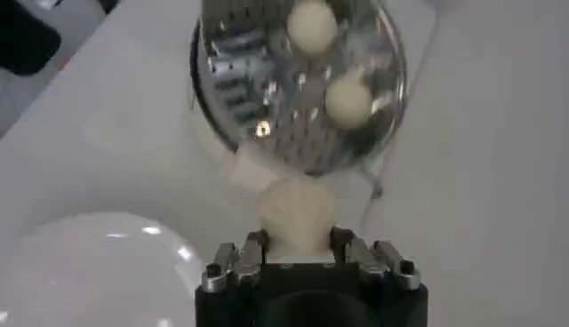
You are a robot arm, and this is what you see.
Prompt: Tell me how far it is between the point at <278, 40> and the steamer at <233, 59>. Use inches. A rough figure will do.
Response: 3 in

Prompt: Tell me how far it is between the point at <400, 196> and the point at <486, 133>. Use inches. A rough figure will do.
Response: 7 in

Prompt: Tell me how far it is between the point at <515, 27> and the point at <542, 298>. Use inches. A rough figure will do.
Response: 20 in

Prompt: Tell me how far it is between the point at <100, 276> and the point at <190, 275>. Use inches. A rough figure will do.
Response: 5 in

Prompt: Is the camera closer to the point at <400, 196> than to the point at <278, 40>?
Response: nope

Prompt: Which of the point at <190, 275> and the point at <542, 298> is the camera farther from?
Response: the point at <190, 275>

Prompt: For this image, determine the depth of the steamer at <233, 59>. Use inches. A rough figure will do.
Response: 15 in

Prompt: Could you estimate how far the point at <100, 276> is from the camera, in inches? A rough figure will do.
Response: 16 in

